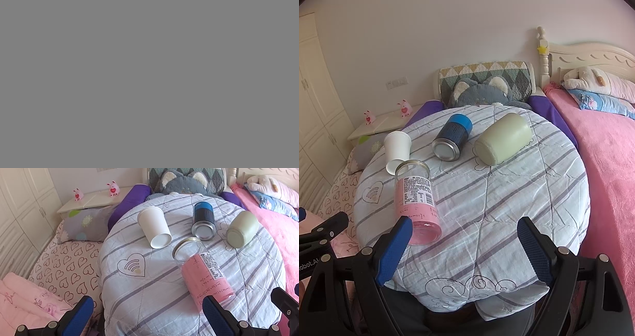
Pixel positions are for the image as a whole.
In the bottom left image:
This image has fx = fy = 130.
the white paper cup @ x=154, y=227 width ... 5.9 centimeters
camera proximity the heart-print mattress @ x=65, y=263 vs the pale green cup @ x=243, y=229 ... the pale green cup
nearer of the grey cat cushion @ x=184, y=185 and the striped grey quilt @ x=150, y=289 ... the striped grey quilt
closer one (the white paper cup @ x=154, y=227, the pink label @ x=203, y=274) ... the pink label
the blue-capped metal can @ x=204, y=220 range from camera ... 28.3 centimeters
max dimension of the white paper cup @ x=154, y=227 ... 10.9 centimeters
